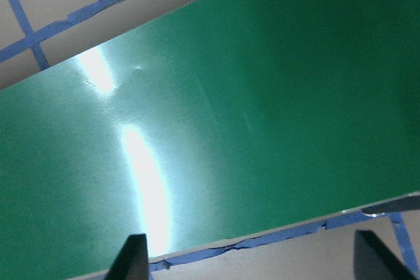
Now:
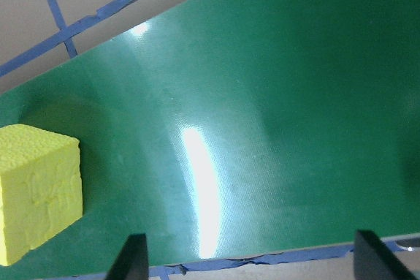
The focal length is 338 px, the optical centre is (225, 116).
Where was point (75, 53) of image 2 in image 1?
[43, 60]
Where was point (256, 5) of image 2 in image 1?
[243, 12]
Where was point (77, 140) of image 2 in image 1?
moved
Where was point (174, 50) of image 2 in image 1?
[167, 54]
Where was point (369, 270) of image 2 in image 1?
on the gripper
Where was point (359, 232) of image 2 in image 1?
on the gripper
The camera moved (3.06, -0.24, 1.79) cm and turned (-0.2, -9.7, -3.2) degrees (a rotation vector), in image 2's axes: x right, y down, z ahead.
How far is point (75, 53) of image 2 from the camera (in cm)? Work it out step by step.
Match in image 1: (43, 60)
Lens distortion: small
Without the rotation = (43, 60) rotated by (0.2, 9.7, 3.2) degrees = (114, 55)
Disparity in x = 114 − 75 = 39 px
Pixels from centre = 114 − 225 = -111 px
Depth = (focal length × move right − pixels from centre × move ahead) / disparity = (338 × 3.06 − (-111) × 1.79) / 39 = (1034.28 − (-198.69)) / 39 = 1232.97 / 39 = 31.6 cm
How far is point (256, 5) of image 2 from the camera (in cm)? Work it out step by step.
Match in image 1: (243, 12)
Lens distortion: small
Without the rotation = (243, 12) rotated by (0.2, 9.7, 3.2) degrees = (308, 11)
Disparity in x = 308 − 256 = 52 px
Pixels from centre = 308 − 225 = 83 px
Depth = (focal length × move right − pixels from centre × move ahead) / disparity = (338 × 3.06 − 83 × 1.79) / 52 = (1034.28 − 148.57) / 52 = 885.71 / 52 = 17.0 cm
